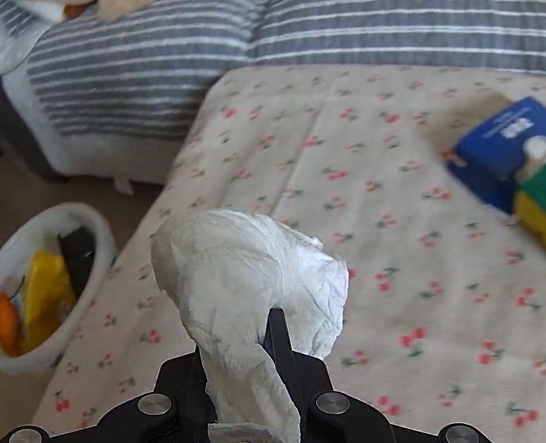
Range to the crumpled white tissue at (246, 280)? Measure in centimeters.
10.2

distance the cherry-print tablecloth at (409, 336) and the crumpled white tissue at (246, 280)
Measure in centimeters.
15.6

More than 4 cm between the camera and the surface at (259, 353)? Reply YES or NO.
YES.

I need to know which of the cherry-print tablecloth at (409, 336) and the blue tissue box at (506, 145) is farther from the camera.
blue tissue box

